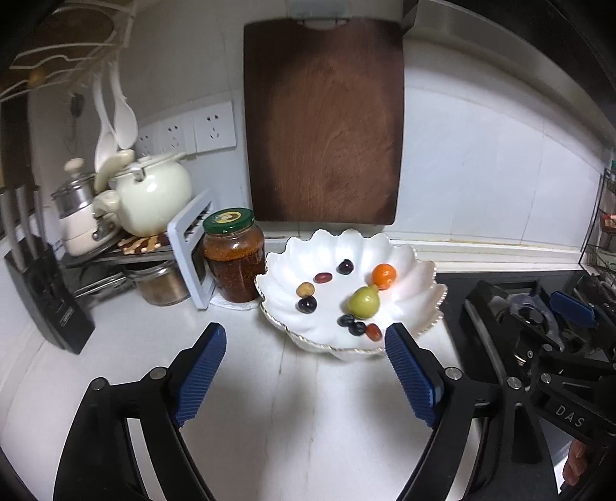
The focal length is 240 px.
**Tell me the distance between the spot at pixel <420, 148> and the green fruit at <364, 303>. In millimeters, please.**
302 millimeters

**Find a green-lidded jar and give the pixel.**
<234, 256>

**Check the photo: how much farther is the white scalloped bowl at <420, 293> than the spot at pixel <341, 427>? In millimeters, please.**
135 millimeters

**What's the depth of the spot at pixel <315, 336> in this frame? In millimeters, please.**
323 millimeters

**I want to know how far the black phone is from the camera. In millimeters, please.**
not in the image

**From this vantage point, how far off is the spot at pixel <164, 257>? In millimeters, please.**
309 millimeters

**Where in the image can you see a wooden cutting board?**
<323, 123>

